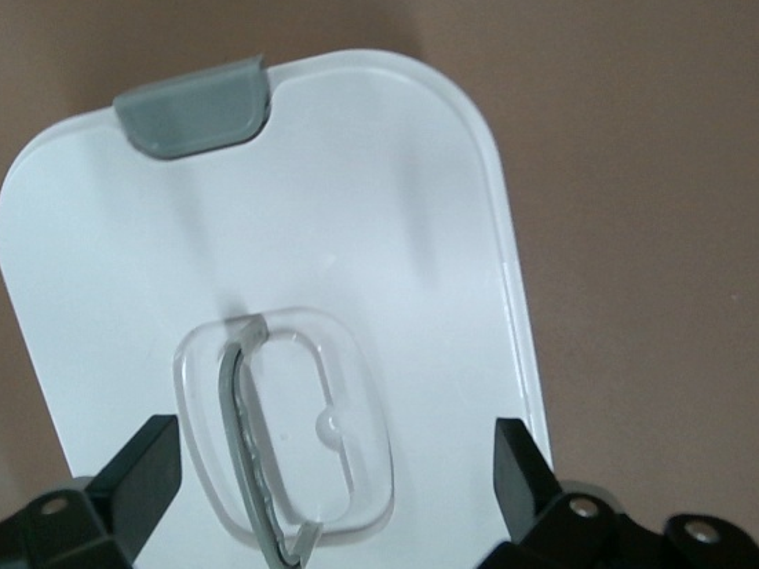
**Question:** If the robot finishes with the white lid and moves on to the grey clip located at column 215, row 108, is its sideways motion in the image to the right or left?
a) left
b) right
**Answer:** a

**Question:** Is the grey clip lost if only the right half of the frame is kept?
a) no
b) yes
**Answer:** b

